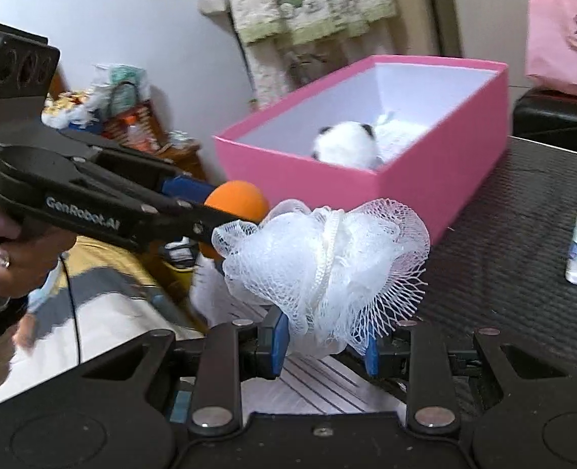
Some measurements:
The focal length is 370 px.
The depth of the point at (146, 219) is 0.154 meters.
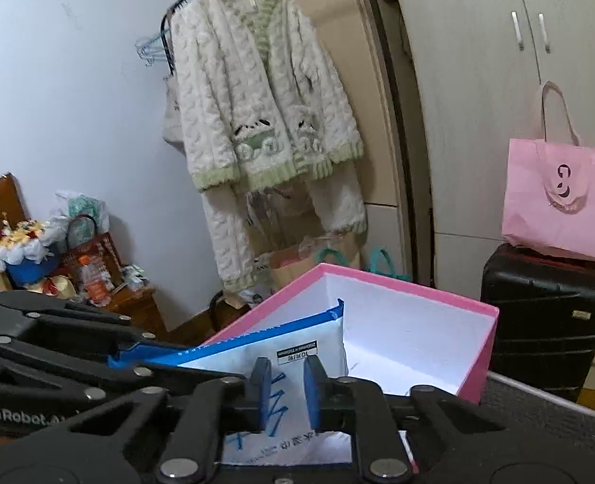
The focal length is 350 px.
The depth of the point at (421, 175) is 1.129 meters.
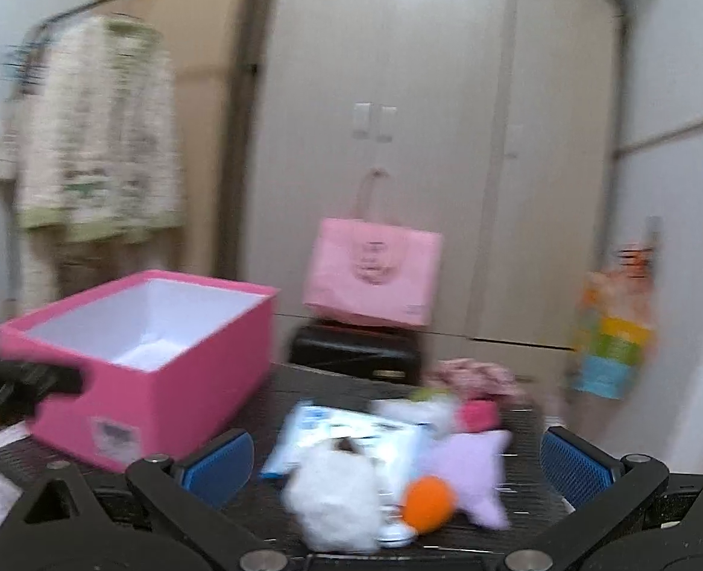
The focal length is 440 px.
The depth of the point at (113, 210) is 1.137 meters.
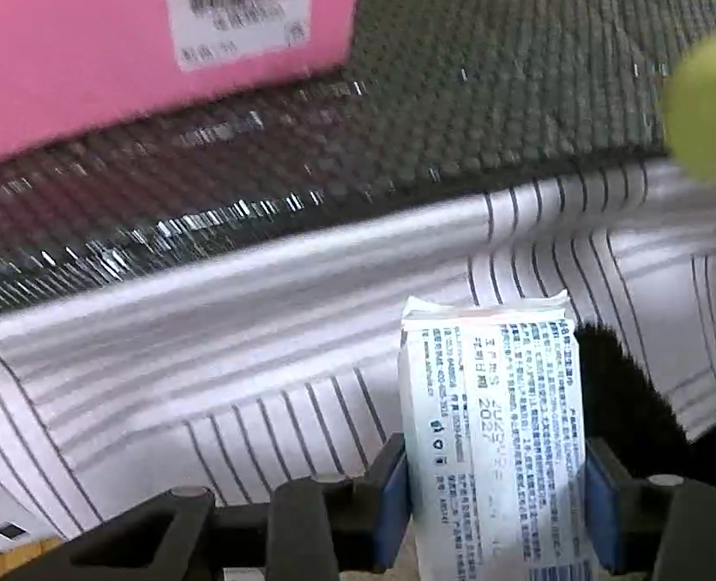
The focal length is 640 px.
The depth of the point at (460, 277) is 0.256 meters.
